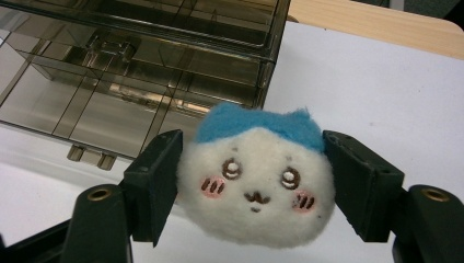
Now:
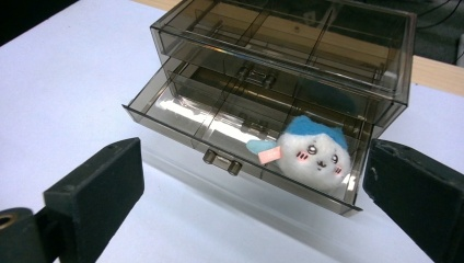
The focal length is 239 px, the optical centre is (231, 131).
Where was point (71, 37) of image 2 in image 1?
out of view
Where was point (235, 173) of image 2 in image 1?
[107, 169]
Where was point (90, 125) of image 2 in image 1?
out of view
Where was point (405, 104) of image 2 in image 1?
[273, 62]
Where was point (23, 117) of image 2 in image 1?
out of view
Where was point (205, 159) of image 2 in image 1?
[69, 158]
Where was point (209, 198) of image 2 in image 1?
hidden
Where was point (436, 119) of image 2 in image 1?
[342, 66]
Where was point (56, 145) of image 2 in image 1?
out of view
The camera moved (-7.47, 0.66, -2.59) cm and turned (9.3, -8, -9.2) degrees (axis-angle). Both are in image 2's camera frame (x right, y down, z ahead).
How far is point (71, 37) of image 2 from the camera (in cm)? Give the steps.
Same point in image 1: out of view, so can't triangulate
Estimated depth ≈ 40.1 cm
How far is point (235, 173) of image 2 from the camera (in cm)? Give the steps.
Same point in image 1: (107, 169)
Lens distortion: small
Without the rotation = (107, 169) rotated by (-9.3, 8, 9.2) degrees = (136, 189)
Parallax in x = 136 − 235 = -99 px
Pixels from centre = 136 − 231 = -95 px
Depth = (focal length × move right − pixels from centre × move ahead) ÷ parallax = (239 × (-7.47) − (-95) × (-2.59)) ÷ (-99) = (-1785.33 − 246.05) ÷ (-99) = -2031.38 ÷ (-99) = 20.5 cm
